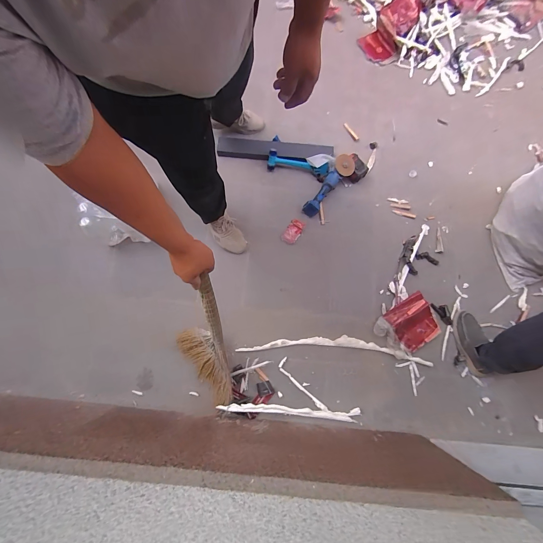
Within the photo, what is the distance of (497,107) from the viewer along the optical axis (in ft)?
4.425

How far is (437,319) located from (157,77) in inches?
52.06

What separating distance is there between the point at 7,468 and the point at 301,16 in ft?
3.744

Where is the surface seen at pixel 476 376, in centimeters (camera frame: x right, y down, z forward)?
(87.4, 44.6, 117.5)

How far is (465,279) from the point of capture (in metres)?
1.252

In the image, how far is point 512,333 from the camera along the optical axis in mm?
1149

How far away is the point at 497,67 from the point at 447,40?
0.282 m

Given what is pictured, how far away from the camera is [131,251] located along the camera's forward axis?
4.175ft

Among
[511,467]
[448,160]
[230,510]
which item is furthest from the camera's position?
[448,160]

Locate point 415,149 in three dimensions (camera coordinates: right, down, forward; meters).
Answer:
(0.717, -0.607, 1.376)

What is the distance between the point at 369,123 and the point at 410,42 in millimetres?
479

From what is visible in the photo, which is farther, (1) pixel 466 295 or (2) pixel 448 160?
(2) pixel 448 160

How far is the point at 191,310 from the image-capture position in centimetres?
125.4

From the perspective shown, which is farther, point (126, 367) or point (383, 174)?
point (383, 174)

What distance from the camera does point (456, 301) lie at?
123.5cm

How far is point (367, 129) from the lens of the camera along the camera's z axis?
1.390m

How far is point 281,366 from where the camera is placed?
1.159 m

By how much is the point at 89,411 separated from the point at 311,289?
3.126 feet

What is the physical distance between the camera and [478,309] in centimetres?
122.3

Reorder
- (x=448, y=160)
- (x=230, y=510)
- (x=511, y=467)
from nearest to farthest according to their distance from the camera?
(x=230, y=510) → (x=511, y=467) → (x=448, y=160)

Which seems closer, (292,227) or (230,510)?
(230,510)

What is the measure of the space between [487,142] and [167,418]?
1.882m

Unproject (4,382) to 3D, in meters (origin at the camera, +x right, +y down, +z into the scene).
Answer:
(-1.062, 0.442, 1.097)
